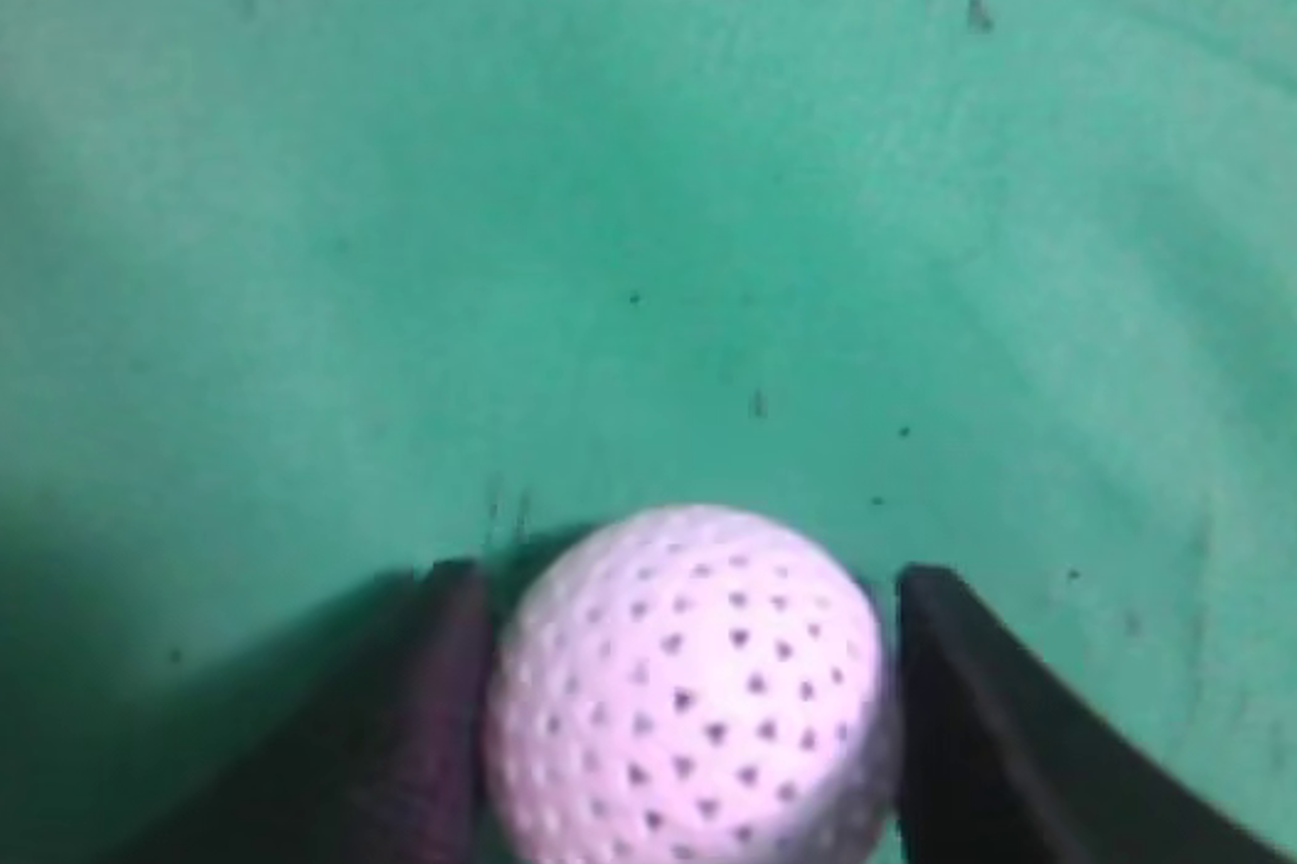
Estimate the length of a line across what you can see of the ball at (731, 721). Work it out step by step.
True size ≈ 3.5 cm
Opposite edges: (490, 721), (894, 721)
Size in pixels = 894 - 490 = 404 px
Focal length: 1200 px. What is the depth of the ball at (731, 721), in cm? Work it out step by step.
Distance = focal length × true size / size in pixels = 1200 × 3.5 / 404 = 10.4 cm
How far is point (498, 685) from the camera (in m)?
0.107
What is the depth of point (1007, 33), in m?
0.131
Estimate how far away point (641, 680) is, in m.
0.100
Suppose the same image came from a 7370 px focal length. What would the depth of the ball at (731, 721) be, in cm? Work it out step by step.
Distance = focal length × true size / size in pixels = 7370 × 3.5 / 404 = 63.8 cm
